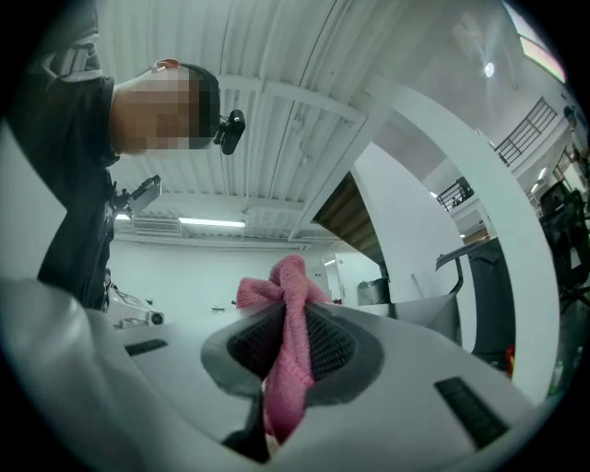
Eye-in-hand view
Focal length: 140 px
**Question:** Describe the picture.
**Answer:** A fisheye view shows a pink cloth between dark textured gripper pads, with a person in dark clothes with a blurred face at the left and a white room with a ribbed ceiling behind.

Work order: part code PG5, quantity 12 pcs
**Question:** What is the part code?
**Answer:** The part code is PG5.

**Question:** Does the gap between the lens and the spot at pixel [361, 178] exceed 3 m? Return a boolean.
**Answer:** False

**Question:** How far off is the cloth @ [289, 317] from whoever took this picture?
**Answer:** About 0.09 m

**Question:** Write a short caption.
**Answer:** A wrist camera's view of a pink cloth held up in a gripper, with a person standing nearby.

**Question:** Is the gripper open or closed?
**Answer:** The gripper appears to be closed on something.

